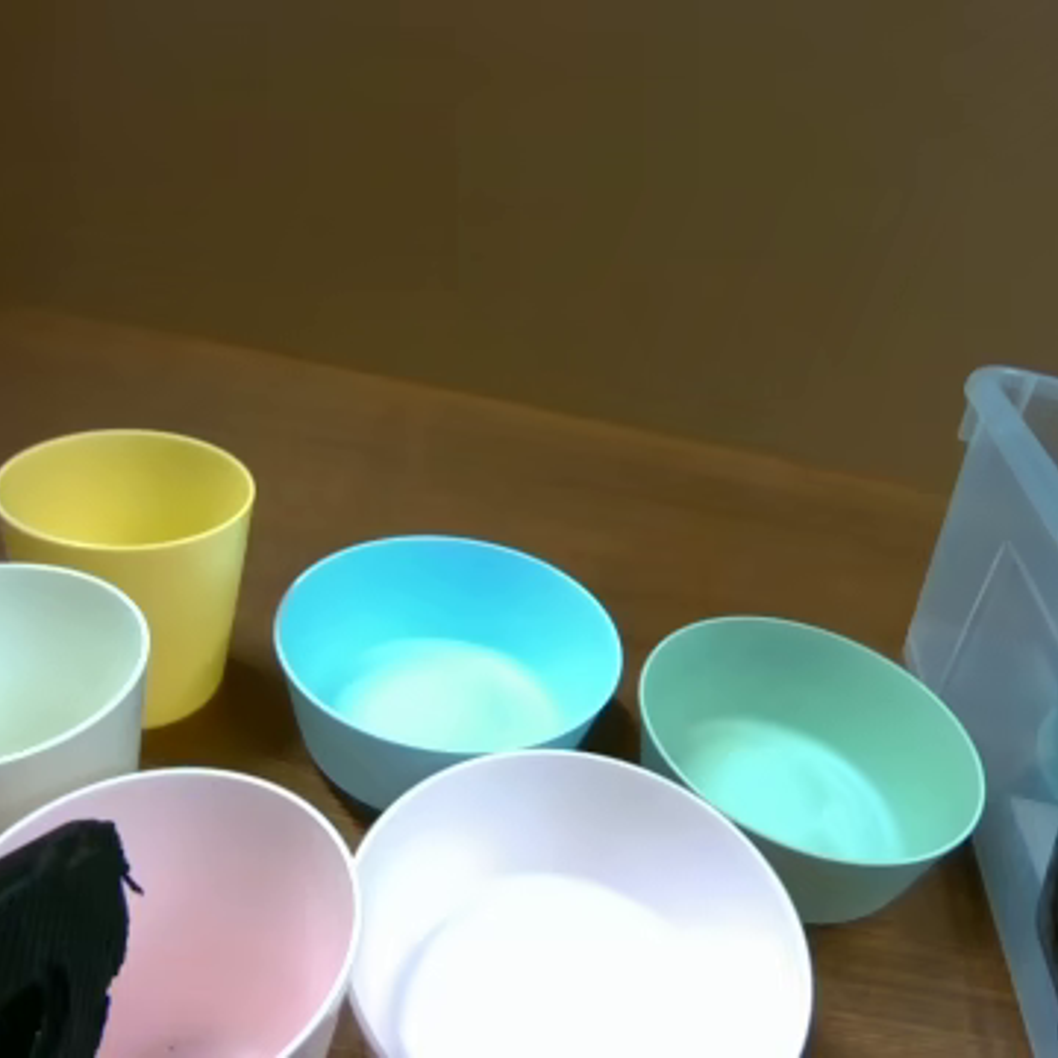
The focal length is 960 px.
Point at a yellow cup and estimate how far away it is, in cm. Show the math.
Location: (121, 501)
Endpoints: (66, 436), (229, 637)
Size in pixels = √((229 − 66)² + (637 − 436)²) = 259 px
True size ≈ 8.6 cm
Distance = focal length × true size / size in pixels = 960 × 8.6 / 259 = 31.9 cm
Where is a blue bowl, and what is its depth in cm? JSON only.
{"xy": [448, 645], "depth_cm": 38.8}
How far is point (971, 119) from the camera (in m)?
0.524
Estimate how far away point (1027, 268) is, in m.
0.561
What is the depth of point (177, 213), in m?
0.584
